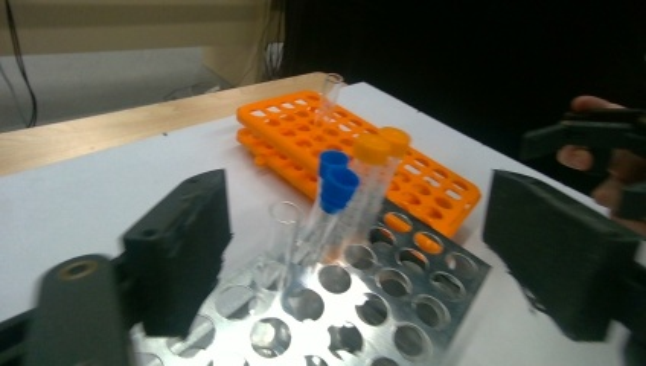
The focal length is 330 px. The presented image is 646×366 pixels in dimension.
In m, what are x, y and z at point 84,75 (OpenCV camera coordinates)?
(-1.270, -0.575, 1.748)

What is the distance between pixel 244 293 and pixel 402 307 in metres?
0.081

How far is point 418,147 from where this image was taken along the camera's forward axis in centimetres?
47.5

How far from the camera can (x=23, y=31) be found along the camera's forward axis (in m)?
1.105

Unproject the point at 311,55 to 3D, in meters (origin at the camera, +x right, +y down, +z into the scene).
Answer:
(-0.049, -0.559, 1.448)

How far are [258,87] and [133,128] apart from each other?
22.9 cm

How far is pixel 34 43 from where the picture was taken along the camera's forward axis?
1141 millimetres

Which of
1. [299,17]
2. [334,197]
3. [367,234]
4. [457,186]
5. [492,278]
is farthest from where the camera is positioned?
[299,17]

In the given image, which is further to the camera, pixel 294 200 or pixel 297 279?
pixel 294 200

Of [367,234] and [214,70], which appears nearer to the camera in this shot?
[367,234]

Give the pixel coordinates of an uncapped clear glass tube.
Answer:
(285,246)

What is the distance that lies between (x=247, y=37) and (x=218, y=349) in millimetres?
1825

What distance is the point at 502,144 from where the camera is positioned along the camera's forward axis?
1062 millimetres

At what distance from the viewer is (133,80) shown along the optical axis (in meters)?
1.830

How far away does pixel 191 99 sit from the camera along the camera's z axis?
1.591ft

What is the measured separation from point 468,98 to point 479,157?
27.63 inches

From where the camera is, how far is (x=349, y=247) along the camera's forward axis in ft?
0.643

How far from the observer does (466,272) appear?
0.664 ft
